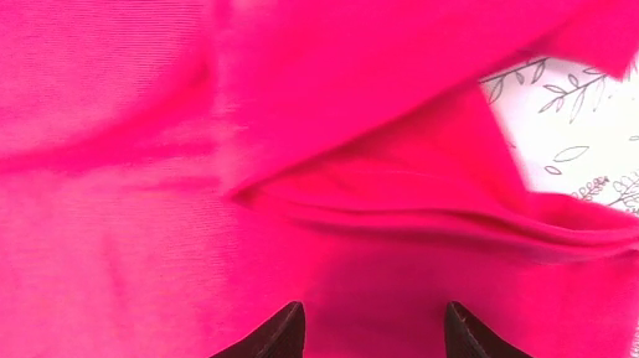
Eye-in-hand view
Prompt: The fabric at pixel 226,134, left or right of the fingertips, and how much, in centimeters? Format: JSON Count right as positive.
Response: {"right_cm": -4.3}

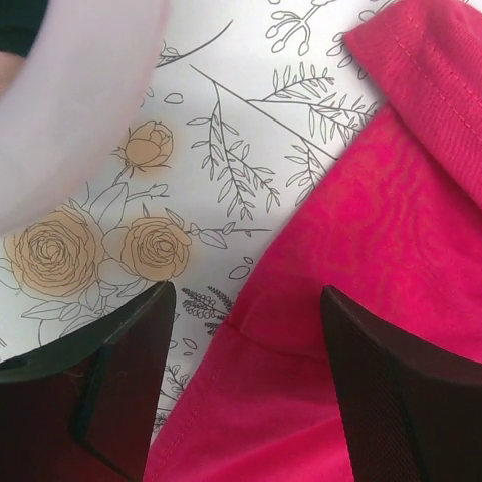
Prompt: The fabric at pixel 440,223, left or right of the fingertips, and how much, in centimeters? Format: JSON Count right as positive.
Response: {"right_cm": 7.3}

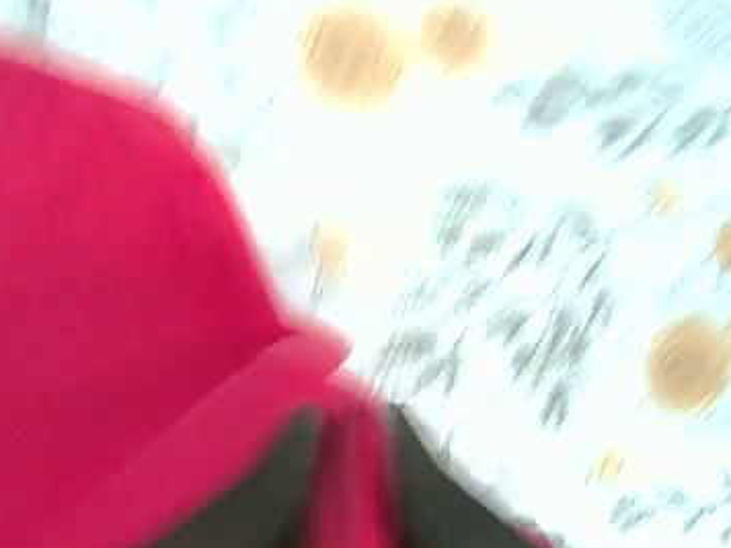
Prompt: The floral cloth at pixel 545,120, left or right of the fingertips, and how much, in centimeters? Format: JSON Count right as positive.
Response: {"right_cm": 7.2}

